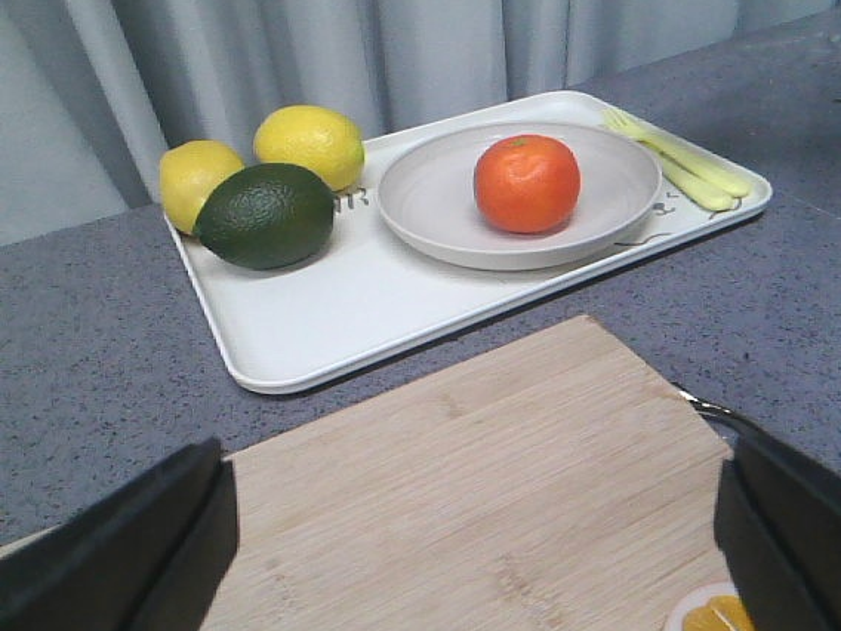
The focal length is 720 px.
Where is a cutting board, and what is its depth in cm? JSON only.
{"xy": [484, 533], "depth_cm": 28.8}
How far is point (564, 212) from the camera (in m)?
0.47
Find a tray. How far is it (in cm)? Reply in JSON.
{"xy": [298, 328], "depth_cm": 42.7}
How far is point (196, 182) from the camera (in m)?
0.48
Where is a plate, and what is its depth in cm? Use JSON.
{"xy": [425, 190], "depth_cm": 55.6}
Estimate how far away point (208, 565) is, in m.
0.10
